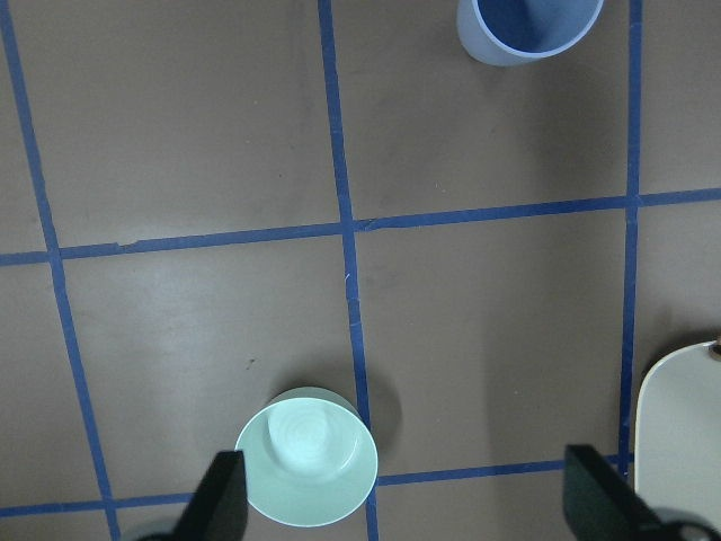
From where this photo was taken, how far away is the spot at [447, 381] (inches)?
~18.2 inches.
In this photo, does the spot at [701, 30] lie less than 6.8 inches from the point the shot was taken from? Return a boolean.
False
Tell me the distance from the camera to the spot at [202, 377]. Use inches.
~18.1 inches.
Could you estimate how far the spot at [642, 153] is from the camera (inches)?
~16.6 inches.
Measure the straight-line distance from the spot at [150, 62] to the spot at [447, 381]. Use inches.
~14.1 inches.
